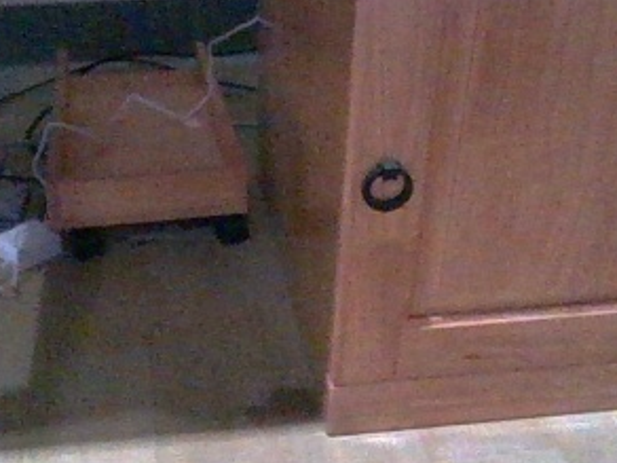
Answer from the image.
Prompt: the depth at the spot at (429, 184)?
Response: Approximately 70.8 cm.

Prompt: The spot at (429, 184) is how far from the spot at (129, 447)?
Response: Looks like 38.9 cm.

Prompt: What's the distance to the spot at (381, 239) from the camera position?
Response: About 72.7 cm from the camera.

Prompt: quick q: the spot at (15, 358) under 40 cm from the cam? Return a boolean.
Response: False

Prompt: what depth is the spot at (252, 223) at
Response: Around 117.4 cm.

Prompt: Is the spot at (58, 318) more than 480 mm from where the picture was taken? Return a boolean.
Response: True

